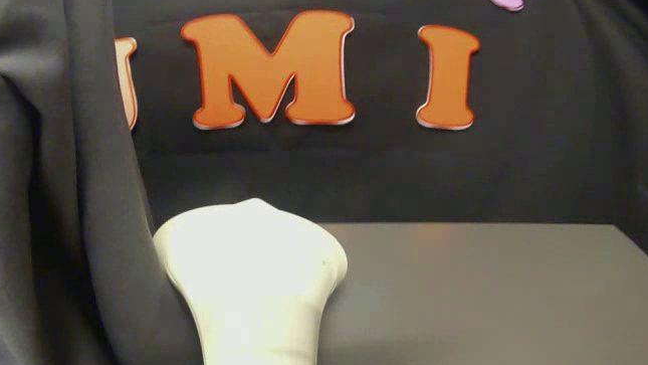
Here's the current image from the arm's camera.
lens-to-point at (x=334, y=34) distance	28.9 inches
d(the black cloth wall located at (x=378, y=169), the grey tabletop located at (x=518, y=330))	27.1 inches
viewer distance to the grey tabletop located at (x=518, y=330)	8.7 inches
